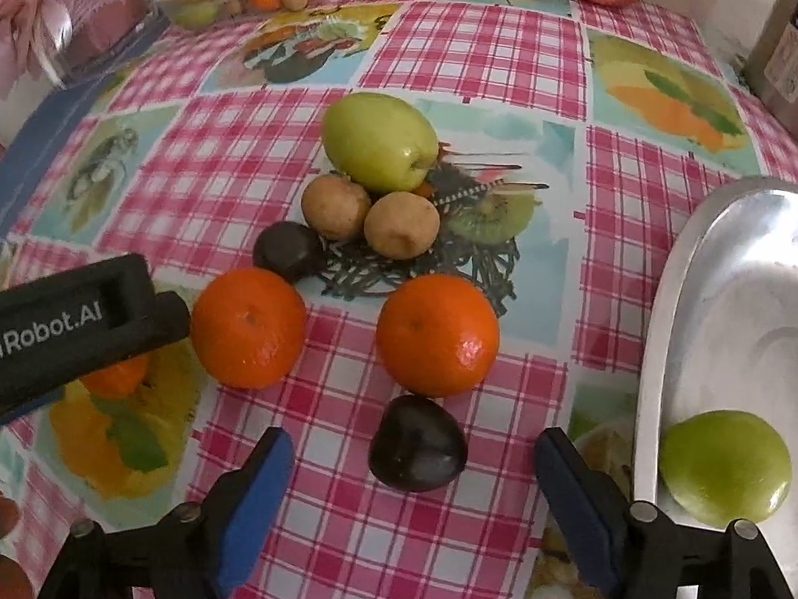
- Suppose the planner flips the frame vertically. Which side, left or right, holds the silver tray at 733,328?
- Right.
- Panning which way, left or right, would be a mistake if you want the silver tray at 733,328 centred in the shot?
- Left.
